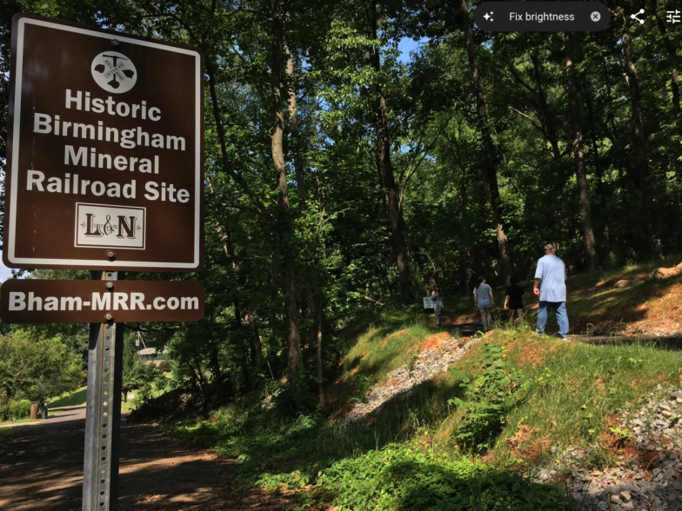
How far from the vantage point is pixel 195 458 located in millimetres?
10644

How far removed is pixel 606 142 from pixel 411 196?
1408 cm

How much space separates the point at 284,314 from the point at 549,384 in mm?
9965

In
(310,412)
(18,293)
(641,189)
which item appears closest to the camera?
(18,293)

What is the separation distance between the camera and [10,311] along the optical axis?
175 centimetres

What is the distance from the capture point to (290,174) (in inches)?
726

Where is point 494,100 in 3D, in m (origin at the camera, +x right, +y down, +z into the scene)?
(9.17, -9.28, 28.78)

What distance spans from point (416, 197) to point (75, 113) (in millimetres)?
33093

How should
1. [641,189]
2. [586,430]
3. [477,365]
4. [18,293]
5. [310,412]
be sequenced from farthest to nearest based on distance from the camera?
[641,189] > [310,412] > [477,365] > [586,430] > [18,293]

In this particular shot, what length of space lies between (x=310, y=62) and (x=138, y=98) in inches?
562

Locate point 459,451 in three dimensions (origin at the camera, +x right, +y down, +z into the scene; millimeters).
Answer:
(1523, 2516, 6178)

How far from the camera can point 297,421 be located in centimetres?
1168

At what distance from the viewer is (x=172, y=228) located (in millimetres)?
2065

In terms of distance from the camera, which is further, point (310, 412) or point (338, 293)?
point (338, 293)

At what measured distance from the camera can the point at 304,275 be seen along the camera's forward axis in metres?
13.6

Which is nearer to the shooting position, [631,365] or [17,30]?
[17,30]

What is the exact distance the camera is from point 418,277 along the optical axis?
30.8m

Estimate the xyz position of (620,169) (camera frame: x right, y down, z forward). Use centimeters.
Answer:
(1612, -494, 2774)

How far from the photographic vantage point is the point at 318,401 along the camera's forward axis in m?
13.4

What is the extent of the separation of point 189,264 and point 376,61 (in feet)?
68.5

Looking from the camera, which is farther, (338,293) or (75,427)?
(75,427)

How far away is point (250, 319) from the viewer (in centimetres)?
1945

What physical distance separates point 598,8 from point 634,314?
23.8 feet
